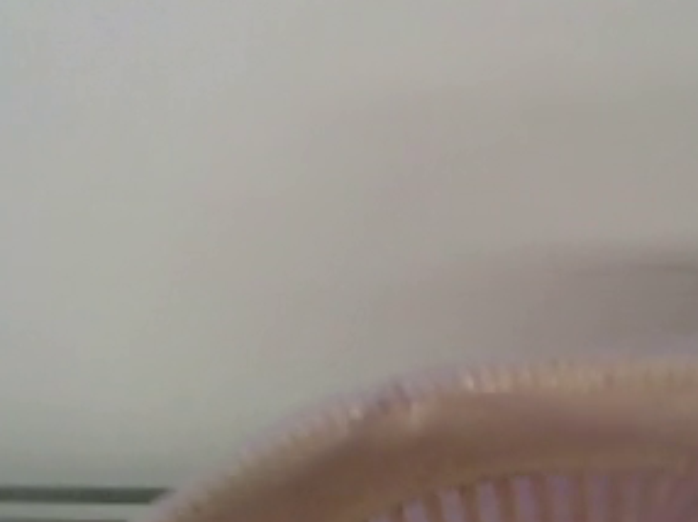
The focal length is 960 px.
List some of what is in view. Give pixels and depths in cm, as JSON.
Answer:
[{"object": "bin", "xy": [638, 420], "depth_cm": 14.1}]

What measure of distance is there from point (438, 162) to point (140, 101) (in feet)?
0.41

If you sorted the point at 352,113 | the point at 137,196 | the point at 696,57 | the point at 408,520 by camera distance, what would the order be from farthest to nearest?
the point at 137,196 > the point at 352,113 > the point at 696,57 > the point at 408,520

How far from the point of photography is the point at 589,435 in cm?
14.4

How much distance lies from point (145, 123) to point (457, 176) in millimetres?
133

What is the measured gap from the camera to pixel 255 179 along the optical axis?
42.7cm

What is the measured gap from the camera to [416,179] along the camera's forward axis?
1.342ft

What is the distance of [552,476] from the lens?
148 mm

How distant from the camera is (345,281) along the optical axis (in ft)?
1.49

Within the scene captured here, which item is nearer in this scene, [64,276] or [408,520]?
[408,520]

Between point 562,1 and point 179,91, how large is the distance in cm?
15.8

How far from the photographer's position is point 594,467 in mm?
146

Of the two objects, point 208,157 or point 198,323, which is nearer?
point 208,157

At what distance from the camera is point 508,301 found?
17.35 inches

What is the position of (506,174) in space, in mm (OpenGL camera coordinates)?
(65, 35, -398)

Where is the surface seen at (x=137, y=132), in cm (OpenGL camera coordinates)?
(-8.8, 5.3, -42.4)

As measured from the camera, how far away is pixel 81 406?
1.811ft
